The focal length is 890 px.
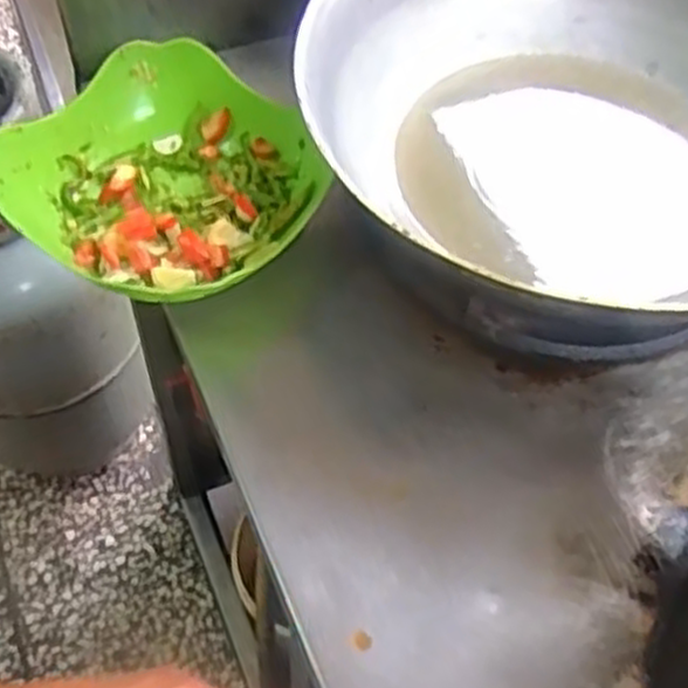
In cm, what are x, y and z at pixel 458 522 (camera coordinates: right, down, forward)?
(6.9, 10.9, 54.4)

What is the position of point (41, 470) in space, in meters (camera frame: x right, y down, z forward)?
(-0.430, 0.180, 1.266)

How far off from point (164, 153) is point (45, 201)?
0.100 m

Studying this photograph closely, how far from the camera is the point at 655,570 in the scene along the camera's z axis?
527 mm

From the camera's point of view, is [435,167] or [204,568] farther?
[204,568]

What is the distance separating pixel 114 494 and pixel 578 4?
920 mm

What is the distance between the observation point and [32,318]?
94.8 centimetres

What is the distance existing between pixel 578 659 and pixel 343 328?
0.253 metres

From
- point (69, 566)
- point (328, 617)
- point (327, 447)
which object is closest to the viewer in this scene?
point (328, 617)

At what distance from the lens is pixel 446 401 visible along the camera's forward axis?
58.5 cm

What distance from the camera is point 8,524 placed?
1253 mm

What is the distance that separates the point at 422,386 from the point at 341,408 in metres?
0.056

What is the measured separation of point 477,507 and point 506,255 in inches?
6.77

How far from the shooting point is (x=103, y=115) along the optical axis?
62.7cm

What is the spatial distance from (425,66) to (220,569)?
79.0 cm

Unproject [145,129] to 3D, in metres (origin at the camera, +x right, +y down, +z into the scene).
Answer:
(-0.144, -0.156, 0.649)

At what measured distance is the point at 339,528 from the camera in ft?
1.775

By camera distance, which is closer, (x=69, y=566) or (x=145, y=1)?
(x=145, y=1)

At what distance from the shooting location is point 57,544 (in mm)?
1253

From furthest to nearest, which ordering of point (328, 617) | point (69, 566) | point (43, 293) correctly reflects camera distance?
point (69, 566), point (43, 293), point (328, 617)

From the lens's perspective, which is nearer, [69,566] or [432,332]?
[432,332]

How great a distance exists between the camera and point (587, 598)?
520 mm

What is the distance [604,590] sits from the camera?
52.3 cm
